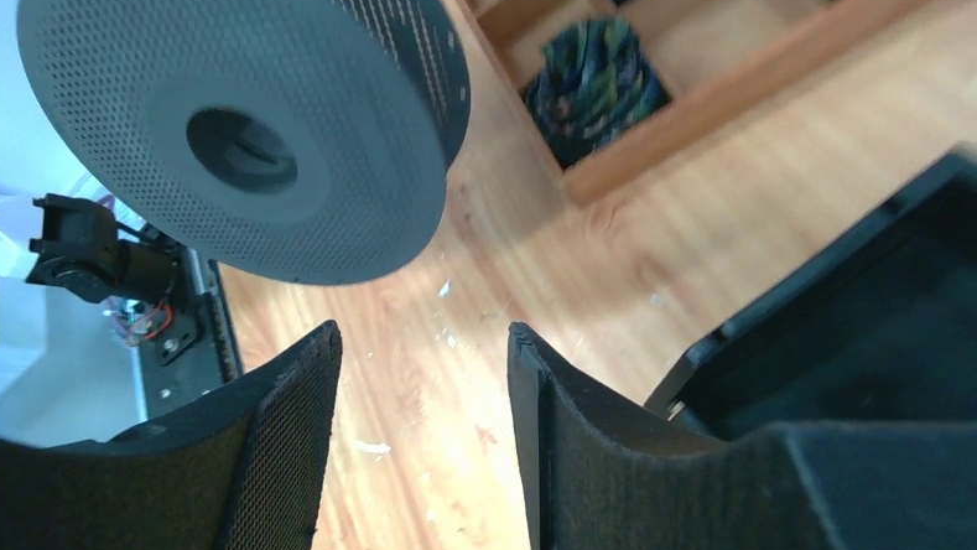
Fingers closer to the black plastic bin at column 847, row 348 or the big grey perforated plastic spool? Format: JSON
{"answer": "big grey perforated plastic spool"}

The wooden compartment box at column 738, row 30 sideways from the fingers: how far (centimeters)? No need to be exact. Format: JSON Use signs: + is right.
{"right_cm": 20}

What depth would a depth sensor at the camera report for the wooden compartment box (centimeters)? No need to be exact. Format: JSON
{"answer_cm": 36}

